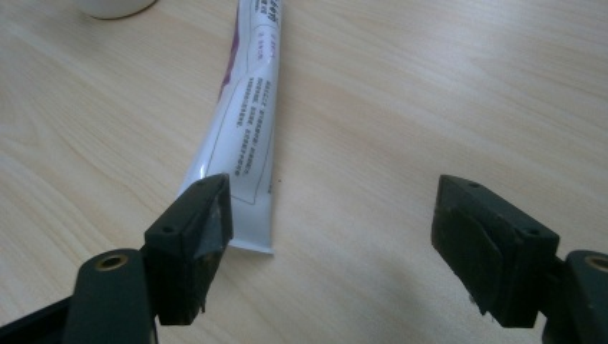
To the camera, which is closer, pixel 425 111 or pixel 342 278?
pixel 342 278

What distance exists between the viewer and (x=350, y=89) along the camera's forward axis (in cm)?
18.5

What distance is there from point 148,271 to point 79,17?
0.904 feet

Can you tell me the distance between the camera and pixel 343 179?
0.154 m

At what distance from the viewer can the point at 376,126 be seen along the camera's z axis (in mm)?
170

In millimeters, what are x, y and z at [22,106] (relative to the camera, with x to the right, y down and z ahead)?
(-180, -42, 198)

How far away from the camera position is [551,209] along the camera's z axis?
0.139m

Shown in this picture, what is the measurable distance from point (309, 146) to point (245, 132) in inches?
1.60

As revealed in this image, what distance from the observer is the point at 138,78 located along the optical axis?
204 millimetres

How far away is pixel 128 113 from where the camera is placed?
188mm

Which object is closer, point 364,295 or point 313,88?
point 364,295

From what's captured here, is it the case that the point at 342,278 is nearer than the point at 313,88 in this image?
Yes

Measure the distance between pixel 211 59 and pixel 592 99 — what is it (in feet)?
0.740

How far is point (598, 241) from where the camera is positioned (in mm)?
130

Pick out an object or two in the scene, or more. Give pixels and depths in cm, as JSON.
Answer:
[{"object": "toothpaste tube", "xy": [245, 116], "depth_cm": 14.0}]

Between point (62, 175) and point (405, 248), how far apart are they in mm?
180

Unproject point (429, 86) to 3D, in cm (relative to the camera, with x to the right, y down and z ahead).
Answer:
(7.4, -5.0, 18.2)

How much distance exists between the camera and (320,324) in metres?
0.121
